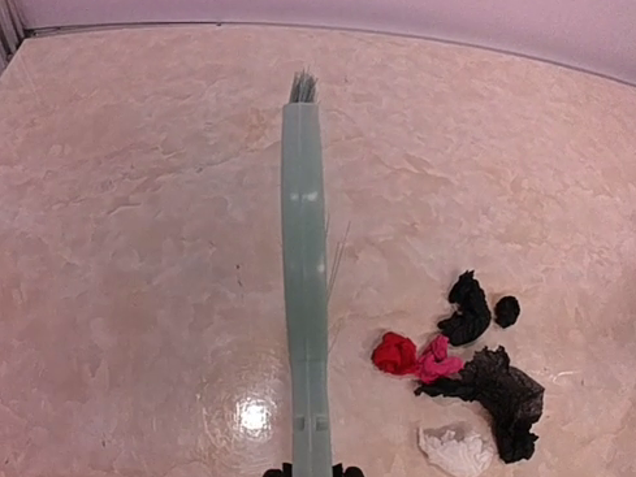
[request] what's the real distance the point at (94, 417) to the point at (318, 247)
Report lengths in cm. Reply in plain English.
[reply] The estimated distance from the point at (318, 247) to the point at (94, 417) is 24.0 centimetres.
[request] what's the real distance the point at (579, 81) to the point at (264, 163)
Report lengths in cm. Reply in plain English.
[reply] The estimated distance from the point at (264, 163) to the point at (579, 81) is 44.1 centimetres.
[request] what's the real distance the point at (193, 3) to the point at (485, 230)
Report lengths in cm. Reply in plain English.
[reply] The estimated distance from the point at (485, 230) to the point at (193, 3) is 41.6 centimetres.
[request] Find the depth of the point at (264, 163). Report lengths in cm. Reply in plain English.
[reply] The point at (264, 163) sits 37.8 centimetres from the camera.
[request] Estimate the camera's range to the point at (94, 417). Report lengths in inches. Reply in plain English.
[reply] The estimated depth of the point at (94, 417) from the camera is 10.1 inches.
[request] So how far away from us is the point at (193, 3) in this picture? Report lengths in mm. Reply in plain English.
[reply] Measured from the camera, the point at (193, 3) is 488 millimetres away.
